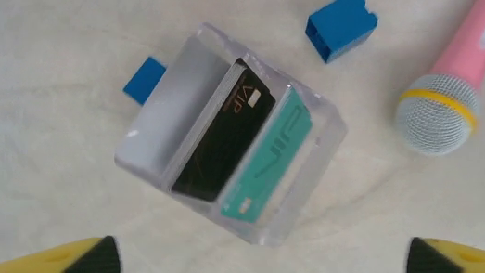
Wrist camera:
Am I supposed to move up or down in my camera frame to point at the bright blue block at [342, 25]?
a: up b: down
a: up
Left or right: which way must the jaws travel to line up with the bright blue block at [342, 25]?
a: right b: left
a: right
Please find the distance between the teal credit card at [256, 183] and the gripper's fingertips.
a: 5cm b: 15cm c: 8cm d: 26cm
b: 15cm
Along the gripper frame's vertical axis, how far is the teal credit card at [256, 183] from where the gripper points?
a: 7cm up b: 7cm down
b: 7cm down
